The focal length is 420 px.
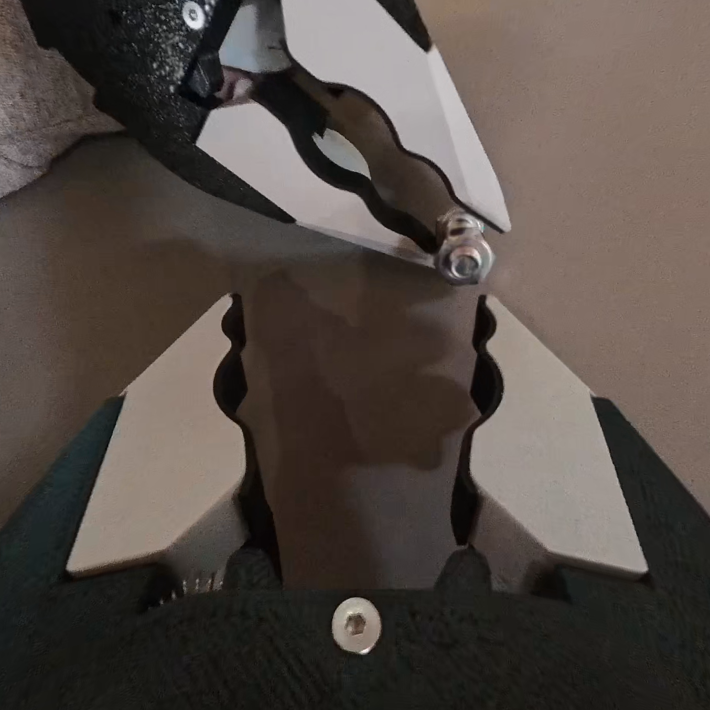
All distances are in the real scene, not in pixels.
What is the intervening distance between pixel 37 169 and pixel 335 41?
0.176 metres

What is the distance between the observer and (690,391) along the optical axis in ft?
0.478

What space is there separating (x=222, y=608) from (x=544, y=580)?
1.80 inches

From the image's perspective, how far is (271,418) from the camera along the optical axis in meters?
0.164

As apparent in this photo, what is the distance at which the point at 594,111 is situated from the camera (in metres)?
0.175

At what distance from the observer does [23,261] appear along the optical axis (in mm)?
195

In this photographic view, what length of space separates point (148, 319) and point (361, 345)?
92 millimetres

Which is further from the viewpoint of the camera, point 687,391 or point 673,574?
point 687,391

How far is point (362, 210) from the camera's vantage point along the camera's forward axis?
143 millimetres

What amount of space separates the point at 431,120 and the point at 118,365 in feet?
0.498

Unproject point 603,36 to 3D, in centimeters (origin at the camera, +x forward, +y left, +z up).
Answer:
(18.2, -11.3, 14.5)

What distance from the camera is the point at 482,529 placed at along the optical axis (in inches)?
2.89

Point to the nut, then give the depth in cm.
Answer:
[464,259], 12.5 cm

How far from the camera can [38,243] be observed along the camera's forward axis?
197mm

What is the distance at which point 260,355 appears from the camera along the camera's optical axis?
17.0 cm

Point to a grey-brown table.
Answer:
[674, 101]

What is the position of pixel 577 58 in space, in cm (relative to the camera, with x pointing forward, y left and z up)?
(18.1, -10.0, 13.4)
